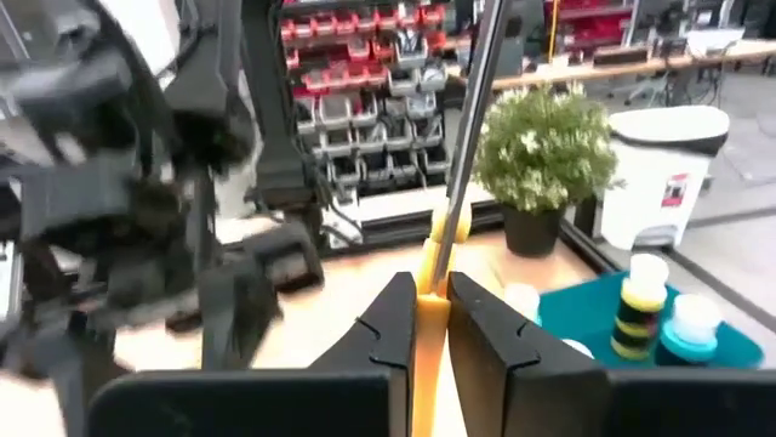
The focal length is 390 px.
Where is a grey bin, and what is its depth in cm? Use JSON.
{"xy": [335, 111], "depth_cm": 211.7}
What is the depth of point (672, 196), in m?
1.733
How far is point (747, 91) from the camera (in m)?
3.785
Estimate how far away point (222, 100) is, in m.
0.294
